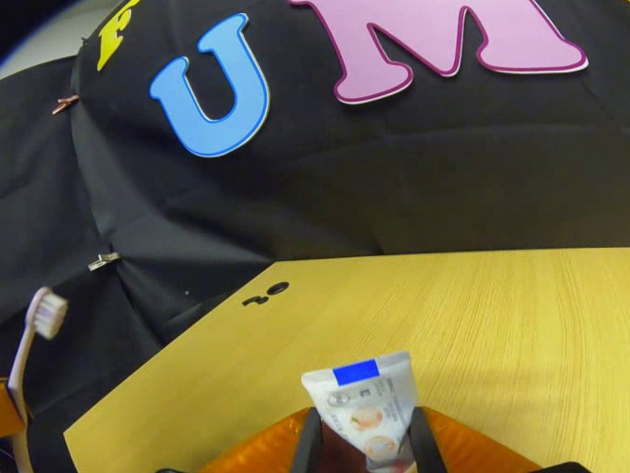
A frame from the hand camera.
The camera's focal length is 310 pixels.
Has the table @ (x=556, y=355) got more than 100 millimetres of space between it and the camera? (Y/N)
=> Y.
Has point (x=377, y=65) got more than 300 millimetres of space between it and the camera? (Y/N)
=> Y.
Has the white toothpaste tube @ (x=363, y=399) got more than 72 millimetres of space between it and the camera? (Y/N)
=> Y.
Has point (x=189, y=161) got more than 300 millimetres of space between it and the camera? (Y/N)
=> Y.
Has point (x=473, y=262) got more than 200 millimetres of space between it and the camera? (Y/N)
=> Y.
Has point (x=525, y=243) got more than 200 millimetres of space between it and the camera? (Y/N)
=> Y.
